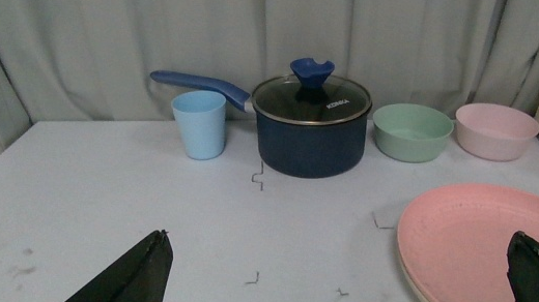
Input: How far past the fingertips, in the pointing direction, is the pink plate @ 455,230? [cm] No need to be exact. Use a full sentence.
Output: Projected onto the approach axis, the distance from the fingertips to the pink plate @ 455,230 comes to 28 cm.
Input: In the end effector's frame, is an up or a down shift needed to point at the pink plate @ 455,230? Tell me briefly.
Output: Go down.
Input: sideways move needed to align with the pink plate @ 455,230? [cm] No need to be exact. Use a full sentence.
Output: The sideways correction needed to align the end effector with the pink plate @ 455,230 is 17 cm to the right.
